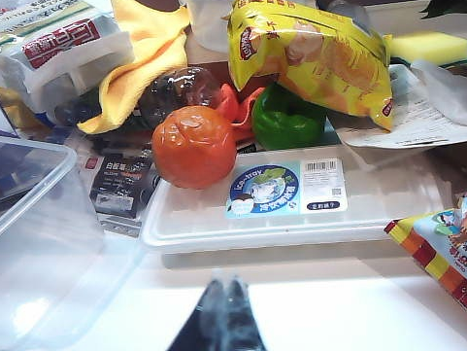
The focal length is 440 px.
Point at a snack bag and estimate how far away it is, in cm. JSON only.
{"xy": [330, 61], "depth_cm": 39.7}
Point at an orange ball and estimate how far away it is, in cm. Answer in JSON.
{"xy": [194, 147], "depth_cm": 36.7}
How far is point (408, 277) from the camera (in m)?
0.339
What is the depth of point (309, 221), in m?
0.356
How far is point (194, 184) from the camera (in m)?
0.382
